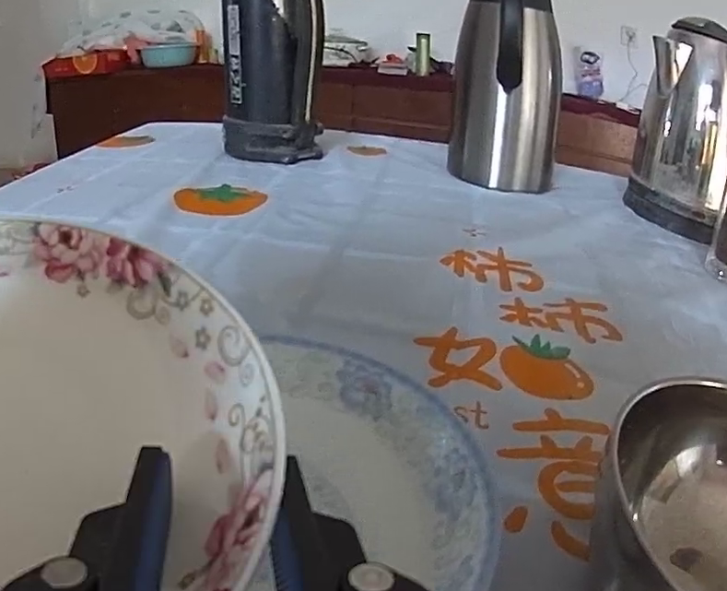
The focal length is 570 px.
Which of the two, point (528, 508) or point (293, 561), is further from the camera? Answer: point (528, 508)
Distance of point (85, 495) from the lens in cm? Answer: 11.8
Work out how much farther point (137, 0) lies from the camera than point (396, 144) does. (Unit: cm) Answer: 180.1
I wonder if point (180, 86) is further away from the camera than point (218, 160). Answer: Yes
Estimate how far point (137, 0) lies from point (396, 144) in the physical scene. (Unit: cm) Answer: 257.1
